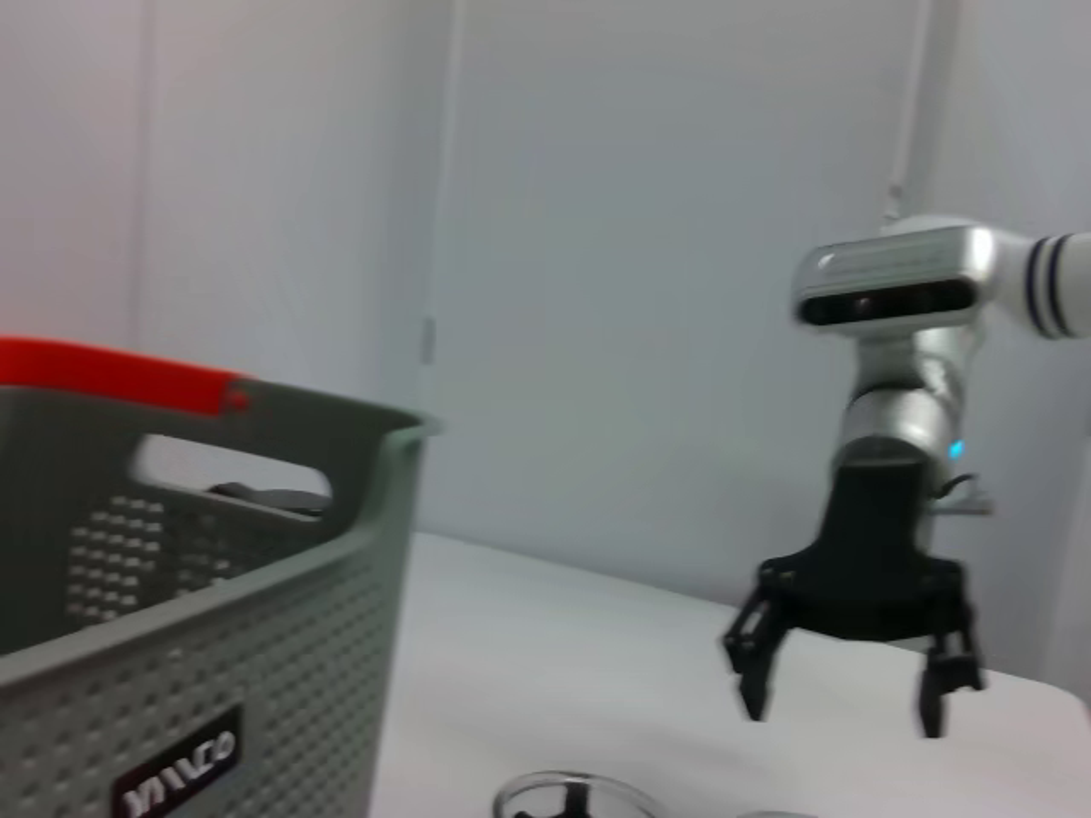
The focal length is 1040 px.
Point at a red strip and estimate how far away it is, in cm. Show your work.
Position in the image: (111, 365)
Endpoints: (118, 399), (125, 352)
Span in pixels = sqrt((125 - 118)^2 + (399 - 352)^2) = 48 px
Physical span: about 2.4 cm
Depth = focal length * physical span / span in pixels = 1040 * 2.4 / 48 = 52.0 cm
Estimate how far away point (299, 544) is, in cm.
49.9
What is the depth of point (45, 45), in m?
0.532
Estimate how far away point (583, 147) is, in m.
0.925
